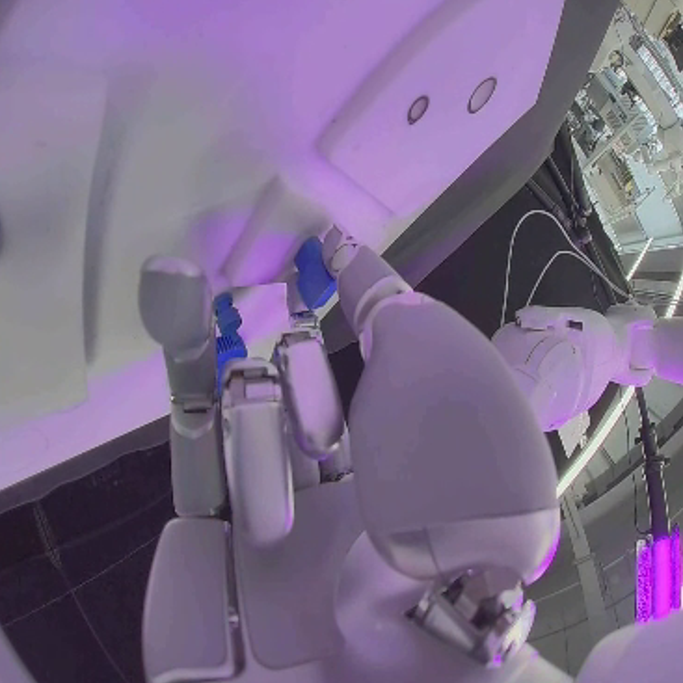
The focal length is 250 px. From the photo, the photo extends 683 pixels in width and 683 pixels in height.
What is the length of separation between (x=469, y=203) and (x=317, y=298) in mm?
289

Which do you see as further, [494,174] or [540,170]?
[540,170]

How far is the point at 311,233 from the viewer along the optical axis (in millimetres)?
127

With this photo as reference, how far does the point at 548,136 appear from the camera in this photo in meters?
0.26

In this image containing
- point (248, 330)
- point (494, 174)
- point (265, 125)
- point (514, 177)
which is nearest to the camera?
point (265, 125)

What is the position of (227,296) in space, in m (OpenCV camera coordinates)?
(-0.063, -0.019, 0.132)

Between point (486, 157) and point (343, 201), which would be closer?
point (343, 201)

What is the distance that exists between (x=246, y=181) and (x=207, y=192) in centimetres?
1.5

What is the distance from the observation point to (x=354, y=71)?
2.64 inches

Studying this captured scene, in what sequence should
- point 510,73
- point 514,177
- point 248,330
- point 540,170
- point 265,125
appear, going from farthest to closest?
point 540,170
point 514,177
point 248,330
point 510,73
point 265,125

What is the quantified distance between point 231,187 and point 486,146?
0.20 m

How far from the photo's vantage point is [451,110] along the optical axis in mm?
99

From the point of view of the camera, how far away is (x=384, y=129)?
0.09 m

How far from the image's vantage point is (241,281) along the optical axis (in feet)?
0.39

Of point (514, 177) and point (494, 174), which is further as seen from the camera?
point (514, 177)

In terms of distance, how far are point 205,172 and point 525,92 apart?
0.700 ft

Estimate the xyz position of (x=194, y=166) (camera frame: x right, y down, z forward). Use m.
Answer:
(-0.047, -0.043, 0.064)

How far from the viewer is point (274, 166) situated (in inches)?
3.34

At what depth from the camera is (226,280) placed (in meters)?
0.12

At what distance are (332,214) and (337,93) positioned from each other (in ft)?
0.19

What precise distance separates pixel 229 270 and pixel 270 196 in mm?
36

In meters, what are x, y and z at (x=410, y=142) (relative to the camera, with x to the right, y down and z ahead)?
(0.033, -0.080, 0.107)

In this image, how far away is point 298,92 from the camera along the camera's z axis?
2.54 inches
